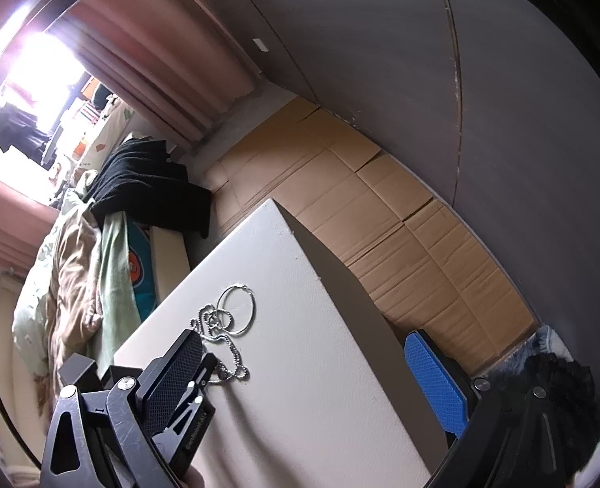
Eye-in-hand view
### Distance of point (365, 286) from the lens (cm)?
61.8

### I need the actual distance from point (341, 207) to point (298, 331), not the on-screen one. I need it in cm.
60.0

### When you look at this photo, can you tell me which of the two, point (426, 263) or point (142, 193), is positioned farther away from the camera that took it?
point (142, 193)

### Point (298, 331) is it farther from camera than point (135, 209)? (Y/N)
N.

### Is point (341, 207) farther from the camera than point (341, 361), or is it the other way around?
point (341, 207)

### Find the real distance, not the image one, between point (135, 209) and point (142, 193). I need it in cm.
7.0

